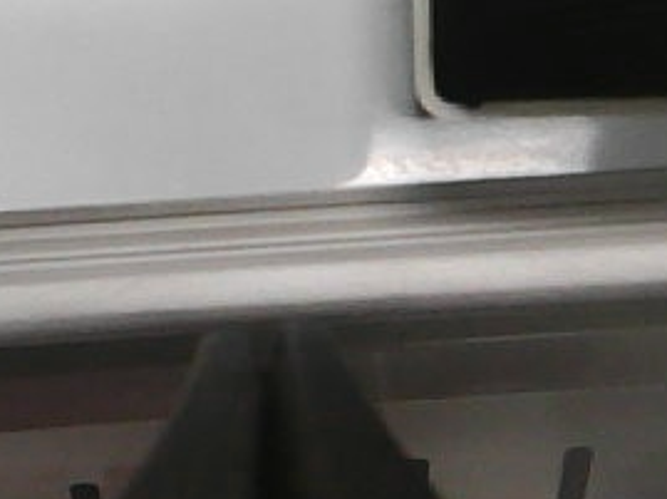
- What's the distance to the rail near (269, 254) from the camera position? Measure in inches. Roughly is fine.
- The rail near (269, 254) sits about 8 in away.
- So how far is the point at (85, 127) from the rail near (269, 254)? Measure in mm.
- They're about 35 mm apart.
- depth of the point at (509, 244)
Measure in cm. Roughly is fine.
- Close to 20 cm.
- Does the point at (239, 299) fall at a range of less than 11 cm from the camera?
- Nope
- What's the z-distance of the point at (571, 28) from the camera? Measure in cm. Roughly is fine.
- It's about 16 cm away.
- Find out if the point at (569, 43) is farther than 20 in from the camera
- Nope
